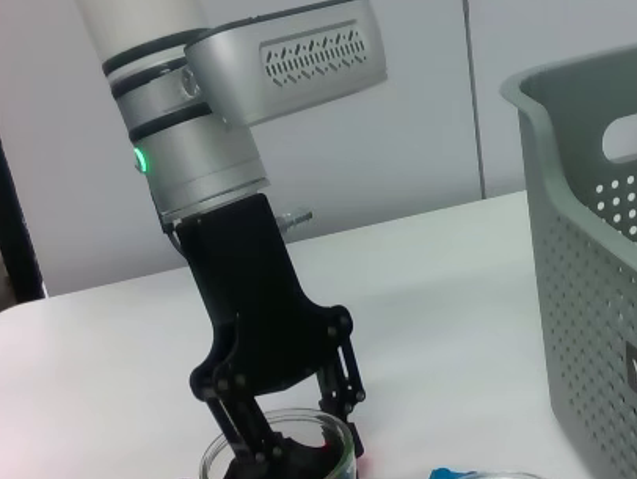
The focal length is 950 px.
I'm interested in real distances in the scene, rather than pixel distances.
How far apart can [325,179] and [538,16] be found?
0.759ft

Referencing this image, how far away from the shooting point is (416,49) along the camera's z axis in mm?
794

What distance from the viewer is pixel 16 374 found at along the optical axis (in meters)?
0.688

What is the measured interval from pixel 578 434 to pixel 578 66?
191 mm

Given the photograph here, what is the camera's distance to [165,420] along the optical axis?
602 mm

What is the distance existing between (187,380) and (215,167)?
234mm

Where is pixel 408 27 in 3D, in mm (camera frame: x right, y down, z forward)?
(75, -177, 786)

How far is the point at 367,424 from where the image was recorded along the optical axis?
22.02 inches

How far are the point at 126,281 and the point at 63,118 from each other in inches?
5.54

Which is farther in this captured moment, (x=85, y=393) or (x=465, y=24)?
(x=465, y=24)

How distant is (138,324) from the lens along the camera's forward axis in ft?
2.386

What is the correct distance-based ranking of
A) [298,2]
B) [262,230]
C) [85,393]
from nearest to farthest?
[262,230] < [85,393] < [298,2]

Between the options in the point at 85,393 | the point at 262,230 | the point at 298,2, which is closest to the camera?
the point at 262,230

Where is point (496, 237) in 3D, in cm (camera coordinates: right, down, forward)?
(14.4, -0.1, 75.9)

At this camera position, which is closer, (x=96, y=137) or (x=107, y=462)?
(x=107, y=462)

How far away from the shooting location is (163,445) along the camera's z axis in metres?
0.579

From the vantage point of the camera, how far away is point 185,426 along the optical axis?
23.32 inches

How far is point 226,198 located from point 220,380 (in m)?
0.084

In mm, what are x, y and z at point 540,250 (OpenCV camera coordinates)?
(113, 6, 477)

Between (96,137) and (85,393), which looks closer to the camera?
(85,393)

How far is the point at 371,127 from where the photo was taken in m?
0.816

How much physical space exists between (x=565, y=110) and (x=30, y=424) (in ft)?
1.259

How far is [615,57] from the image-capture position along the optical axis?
49.8 centimetres
